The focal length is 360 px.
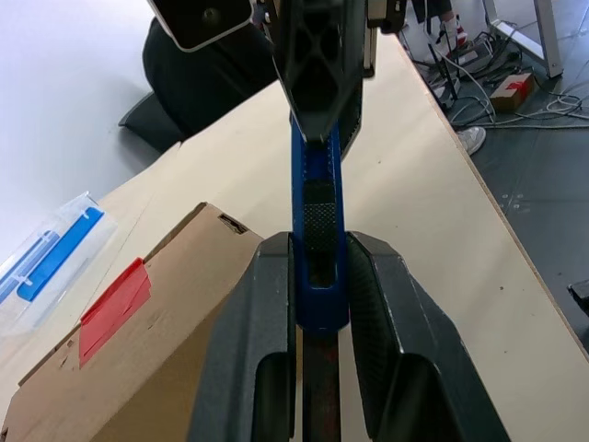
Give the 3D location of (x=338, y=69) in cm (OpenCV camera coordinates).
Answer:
(1.2, -4.1, 9.9)

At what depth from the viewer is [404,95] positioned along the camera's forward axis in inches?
13.66

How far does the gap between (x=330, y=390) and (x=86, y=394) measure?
0.12 m

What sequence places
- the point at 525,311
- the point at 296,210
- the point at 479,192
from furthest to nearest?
the point at 479,192 → the point at 525,311 → the point at 296,210

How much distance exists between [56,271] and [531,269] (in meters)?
0.60

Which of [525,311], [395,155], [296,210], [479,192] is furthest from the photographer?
[395,155]

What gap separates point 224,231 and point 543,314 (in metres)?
0.14

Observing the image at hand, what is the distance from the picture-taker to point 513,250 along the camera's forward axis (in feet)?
0.53

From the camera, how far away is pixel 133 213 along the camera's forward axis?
0.63 metres

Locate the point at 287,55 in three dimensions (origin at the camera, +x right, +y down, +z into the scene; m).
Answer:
(-0.002, -0.046, 0.101)

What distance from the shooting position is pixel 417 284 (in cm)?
7.1

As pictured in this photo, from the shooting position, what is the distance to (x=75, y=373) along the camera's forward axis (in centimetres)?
16.8

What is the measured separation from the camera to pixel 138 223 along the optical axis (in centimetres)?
56.3

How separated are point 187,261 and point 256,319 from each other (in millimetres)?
127

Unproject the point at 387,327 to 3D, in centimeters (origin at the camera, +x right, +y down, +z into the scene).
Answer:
(1.6, 1.8, 6.2)

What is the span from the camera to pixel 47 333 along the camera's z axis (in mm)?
438

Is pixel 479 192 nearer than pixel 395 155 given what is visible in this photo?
Yes

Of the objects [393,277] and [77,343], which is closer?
[393,277]

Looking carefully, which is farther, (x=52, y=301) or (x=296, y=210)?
(x=52, y=301)

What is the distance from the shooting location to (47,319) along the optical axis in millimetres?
477

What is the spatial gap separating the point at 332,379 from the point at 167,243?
0.16 m

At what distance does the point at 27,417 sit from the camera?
16.3cm

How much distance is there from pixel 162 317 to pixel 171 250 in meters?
0.06
